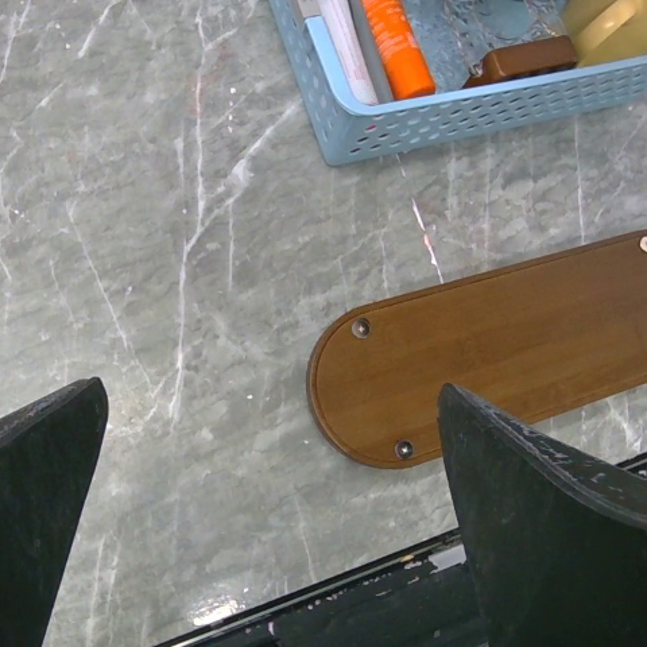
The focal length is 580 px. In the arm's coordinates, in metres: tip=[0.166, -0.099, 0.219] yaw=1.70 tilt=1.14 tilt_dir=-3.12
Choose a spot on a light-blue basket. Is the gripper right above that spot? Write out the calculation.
Light-blue basket: pixel (364, 131)
Spot straight below the gripper: (208, 436)
Gap right in the image: about 0.082 m
Gap up in the image: about 0.182 m
Image right, in the arm's axes = (cos(yaw), sin(yaw)) = (cos(1.70), sin(1.70)) = (-0.129, 0.992)
Image up, in the arm's axes = (-sin(yaw), cos(yaw)) = (-0.992, -0.129)
Move = gap right * image right + gap up * image up = 0.082 * (-0.129, 0.992) + 0.182 * (-0.992, -0.129) = (-0.191, 0.058) m
New position = tip + move = (0.166, -0.099) + (-0.191, 0.058) = (-0.025, -0.041) m
Distance to move = sqrt((-0.191)^2 + 0.058^2) = 0.200 m
Lined up (within 0.02 m)? 0.200 >= 0.02, so no
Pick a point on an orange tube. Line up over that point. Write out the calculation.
Orange tube: pixel (403, 61)
Spot straight below the gripper: (208, 436)
Gap right in the image: about 0.119 m
Gap up in the image: about 0.253 m
Image right, in the arm's axes = (cos(yaw), sin(yaw)) = (cos(1.70), sin(1.70)) = (-0.129, 0.992)
Image up, in the arm's axes = (-sin(yaw), cos(yaw)) = (-0.992, -0.129)
Move = gap right * image right + gap up * image up = 0.119 * (-0.129, 0.992) + 0.253 * (-0.992, -0.129) = (-0.266, 0.085) m
New position = tip + move = (0.166, -0.099) + (-0.266, 0.085) = (-0.100, -0.014) m
Distance to move = sqrt((-0.266)^2 + 0.085^2) = 0.279 m
Lined up already (within 0.02 m)? 0.279 >= 0.02, so no
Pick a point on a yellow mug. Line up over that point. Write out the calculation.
Yellow mug: pixel (618, 30)
Spot straight below the gripper: (208, 436)
Gap right in the image: about 0.235 m
Gap up in the image: about 0.248 m
Image right, in the arm's axes = (cos(yaw), sin(yaw)) = (cos(1.70), sin(1.70)) = (-0.129, 0.992)
Image up, in the arm's axes = (-sin(yaw), cos(yaw)) = (-0.992, -0.129)
Move = gap right * image right + gap up * image up = 0.235 * (-0.129, 0.992) + 0.248 * (-0.992, -0.129) = (-0.276, 0.201) m
New position = tip + move = (0.166, -0.099) + (-0.276, 0.201) = (-0.110, 0.102) m
Distance to move = sqrt((-0.276)^2 + 0.201^2) = 0.341 m
Lined up already (within 0.02 m)? 0.341 >= 0.02, so no
